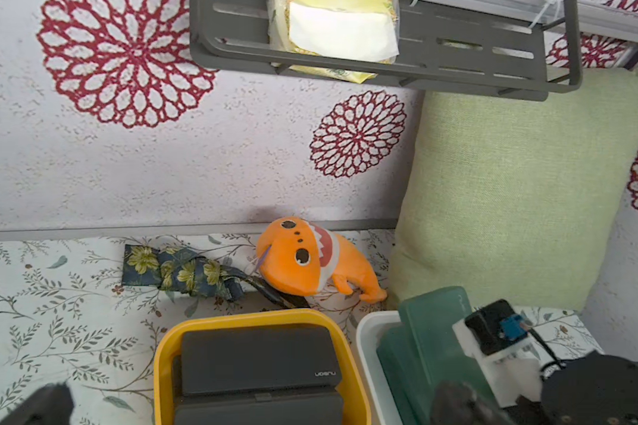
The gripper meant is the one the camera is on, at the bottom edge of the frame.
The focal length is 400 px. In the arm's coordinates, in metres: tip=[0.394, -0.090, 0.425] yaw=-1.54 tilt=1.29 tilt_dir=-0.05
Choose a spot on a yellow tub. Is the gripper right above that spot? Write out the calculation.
Yellow tub: at (356, 405)
Where the gripper would land: below the picture
Error right in the picture ≈ 0.208 m
Error up in the picture ≈ 0.138 m
Picture right, in the arm's axes = (cos(yaw), sin(yaw)) = (cos(-1.54), sin(-1.54)) = (0.031, -1.000)
Picture up, in the arm's axes = (-sin(yaw), cos(yaw)) = (1.000, 0.031)
Move = error right * picture right + error up * picture up = 0.208 * (0.031, -1.000) + 0.138 * (1.000, 0.031) = (0.144, -0.204) m
Goal = tip + move = (0.394, -0.090) + (0.144, -0.204) = (0.538, -0.294) m
Length of the move = sqrt(0.144^2 + (-0.204)^2) = 0.250 m
Lined up (within 0.02 m)? 0.250 >= 0.02, so no
